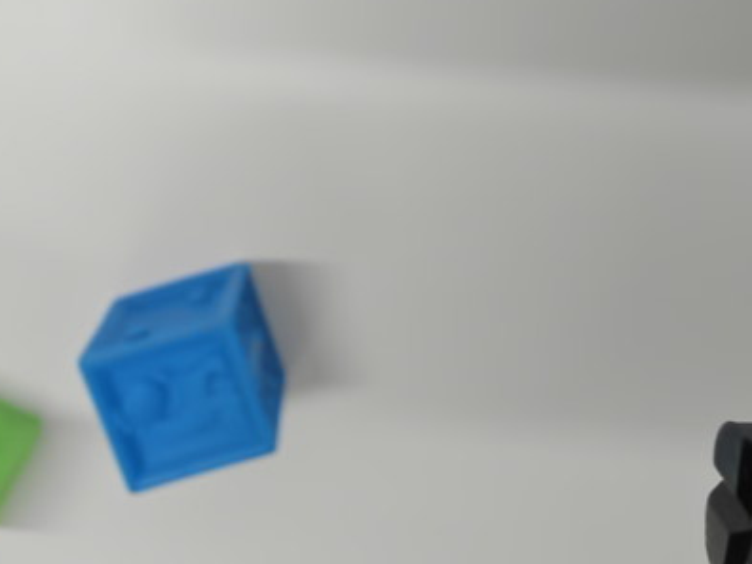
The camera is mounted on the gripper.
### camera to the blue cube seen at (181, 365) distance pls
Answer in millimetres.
It's 322 millimetres away.

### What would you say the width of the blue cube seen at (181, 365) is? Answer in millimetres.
Just about 70 millimetres.

